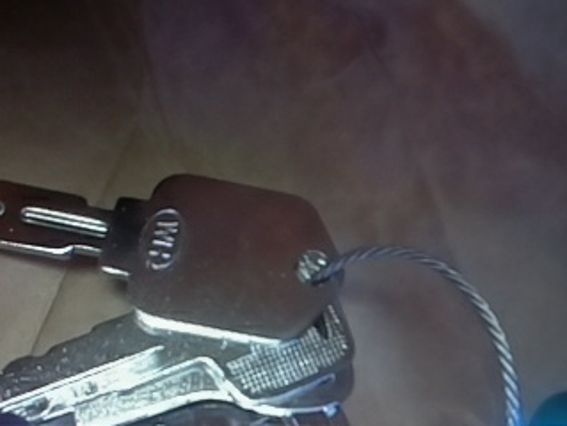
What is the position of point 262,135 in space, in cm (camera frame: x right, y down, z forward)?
(-0.3, -1.2, 8.9)

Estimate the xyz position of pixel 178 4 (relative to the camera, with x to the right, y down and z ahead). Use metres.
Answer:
(-0.016, -0.032, 0.089)

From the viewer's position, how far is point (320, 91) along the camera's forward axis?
0.286ft

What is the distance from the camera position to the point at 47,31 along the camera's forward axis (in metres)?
0.087

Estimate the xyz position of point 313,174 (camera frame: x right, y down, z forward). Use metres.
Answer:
(0.004, -0.006, 0.088)

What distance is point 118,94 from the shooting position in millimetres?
88

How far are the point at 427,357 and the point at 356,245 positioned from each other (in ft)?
0.062

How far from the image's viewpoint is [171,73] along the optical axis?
90mm

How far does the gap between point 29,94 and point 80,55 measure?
0.010 metres

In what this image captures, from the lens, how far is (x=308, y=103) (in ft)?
0.288

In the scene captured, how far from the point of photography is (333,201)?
87mm

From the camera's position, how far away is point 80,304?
2.99 inches

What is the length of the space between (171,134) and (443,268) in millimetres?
44

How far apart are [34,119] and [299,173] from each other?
0.127 ft

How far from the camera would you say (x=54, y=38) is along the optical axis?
0.087m

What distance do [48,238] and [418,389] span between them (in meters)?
0.055

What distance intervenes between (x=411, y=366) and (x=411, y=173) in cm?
2.8

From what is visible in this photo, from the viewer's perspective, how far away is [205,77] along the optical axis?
9.0 cm
